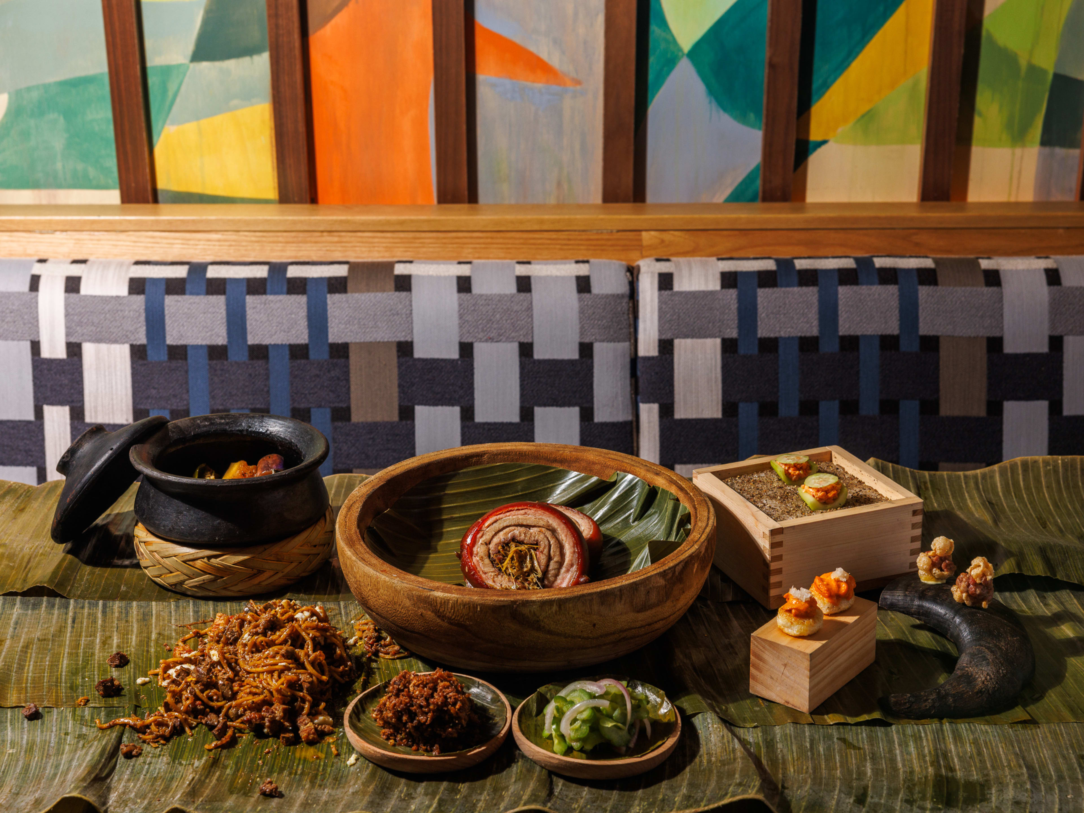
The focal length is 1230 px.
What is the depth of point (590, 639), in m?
0.959
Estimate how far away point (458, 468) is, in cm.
121.0
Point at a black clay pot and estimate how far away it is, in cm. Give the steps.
Position in the image: (229, 498)
Opposite edges: (140, 487), (318, 474)
Apparent size = √((318 − 140)² + (487 − 474)²) = 178 px
Actual size ≈ 16.3 cm
Depth = focal length × actual size / apparent size = 1230 × 16.3 / 178 = 112.6 cm
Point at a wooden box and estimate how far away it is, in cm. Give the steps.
Position in the image: (812, 537)
Opposite edges: (717, 532), (920, 535)
Apparent size = √((920 − 717)² + (535 − 532)²) = 203 px
Actual size ≈ 18.9 cm
Depth = focal length × actual size / apparent size = 1230 × 18.9 / 203 = 114.5 cm
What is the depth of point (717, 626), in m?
1.094
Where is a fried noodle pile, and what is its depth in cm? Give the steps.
Position in the image: (249, 677)
Opposite edges: (98, 725), (345, 647)
Apparent size = √((345 − 98)² + (725 − 647)²) = 259 px
Actual size ≈ 20.8 cm
Depth = focal length × actual size / apparent size = 1230 × 20.8 / 259 = 98.8 cm
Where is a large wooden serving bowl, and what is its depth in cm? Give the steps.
Position in the image: (524, 612)
Opposite edges: (345, 570), (706, 577)
Apparent size = √((706 − 345)² + (577 − 570)²) = 361 px
Actual size ≈ 28.4 cm
Depth = focal length × actual size / apparent size = 1230 × 28.4 / 361 = 96.8 cm
